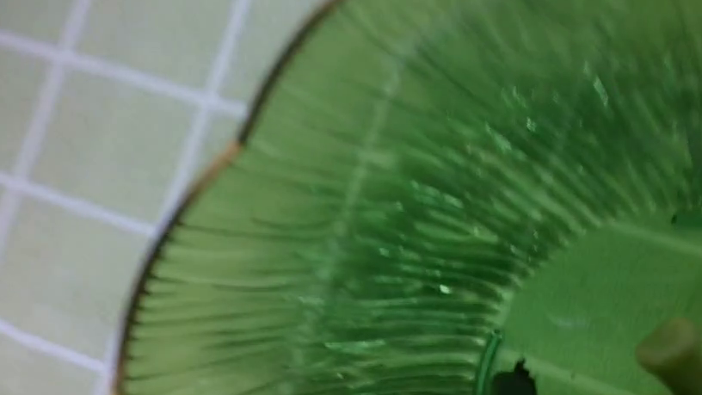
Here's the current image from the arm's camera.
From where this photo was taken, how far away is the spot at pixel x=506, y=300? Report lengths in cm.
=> 19.2 cm
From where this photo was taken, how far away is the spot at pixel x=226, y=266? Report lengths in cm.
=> 18.9 cm
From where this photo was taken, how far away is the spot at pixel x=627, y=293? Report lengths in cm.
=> 18.4 cm
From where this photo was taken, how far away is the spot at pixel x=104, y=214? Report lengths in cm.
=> 22.8 cm
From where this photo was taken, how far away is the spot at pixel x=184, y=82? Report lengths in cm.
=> 22.9 cm
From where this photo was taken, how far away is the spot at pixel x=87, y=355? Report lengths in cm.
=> 22.2 cm
